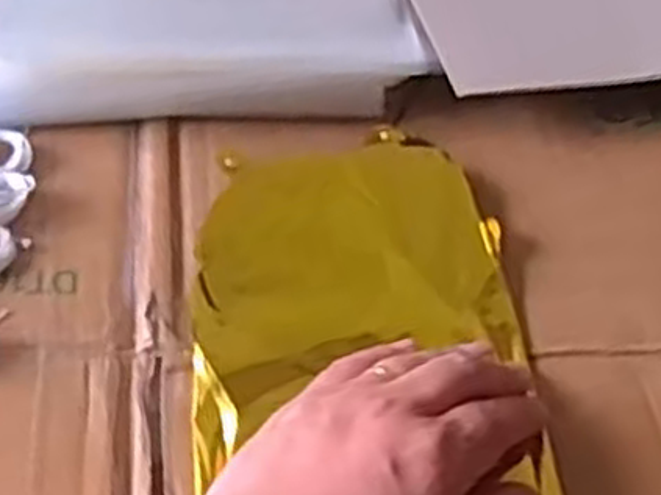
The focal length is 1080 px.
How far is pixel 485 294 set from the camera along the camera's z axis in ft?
1.51

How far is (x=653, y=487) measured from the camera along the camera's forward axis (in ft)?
1.37

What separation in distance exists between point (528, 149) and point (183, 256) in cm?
17.2

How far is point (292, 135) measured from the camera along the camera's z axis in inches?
20.27

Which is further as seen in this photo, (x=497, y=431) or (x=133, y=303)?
(x=133, y=303)

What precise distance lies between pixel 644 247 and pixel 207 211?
0.630 ft

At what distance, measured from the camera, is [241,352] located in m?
0.43

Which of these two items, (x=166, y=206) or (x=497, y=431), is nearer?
(x=497, y=431)

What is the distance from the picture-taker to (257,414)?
41.3 centimetres

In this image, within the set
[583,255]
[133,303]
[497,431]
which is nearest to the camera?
[497,431]

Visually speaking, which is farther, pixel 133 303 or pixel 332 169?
pixel 332 169

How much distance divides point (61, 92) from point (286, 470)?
0.23 meters

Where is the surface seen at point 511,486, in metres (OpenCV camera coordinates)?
(0.064, 0.086, 0.407)

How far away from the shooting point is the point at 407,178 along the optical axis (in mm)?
496

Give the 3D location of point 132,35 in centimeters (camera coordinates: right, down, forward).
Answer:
(-9.6, -10.4, 51.5)

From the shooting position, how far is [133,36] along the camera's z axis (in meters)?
0.52

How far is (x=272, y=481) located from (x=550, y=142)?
245 mm

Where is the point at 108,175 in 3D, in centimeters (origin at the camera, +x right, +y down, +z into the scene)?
(-10.2, -3.3, 48.8)

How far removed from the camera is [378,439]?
0.36 metres

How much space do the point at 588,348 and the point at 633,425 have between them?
0.121ft

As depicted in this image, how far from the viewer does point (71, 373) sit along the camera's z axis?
41.5cm

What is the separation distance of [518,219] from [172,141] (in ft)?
0.53

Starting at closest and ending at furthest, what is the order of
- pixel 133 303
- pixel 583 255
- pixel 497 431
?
pixel 497 431, pixel 133 303, pixel 583 255
